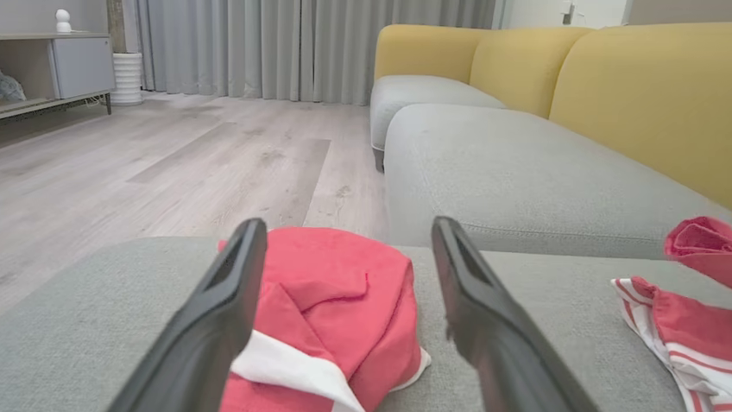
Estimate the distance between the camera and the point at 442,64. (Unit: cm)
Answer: 264
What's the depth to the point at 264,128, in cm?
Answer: 248
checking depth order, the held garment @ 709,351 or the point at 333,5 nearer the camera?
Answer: held garment @ 709,351
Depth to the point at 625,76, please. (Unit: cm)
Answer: 116
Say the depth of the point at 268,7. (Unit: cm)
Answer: 327
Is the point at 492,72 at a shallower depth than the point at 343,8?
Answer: Yes.
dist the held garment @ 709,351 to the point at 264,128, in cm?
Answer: 242
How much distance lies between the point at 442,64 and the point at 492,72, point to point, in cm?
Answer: 50
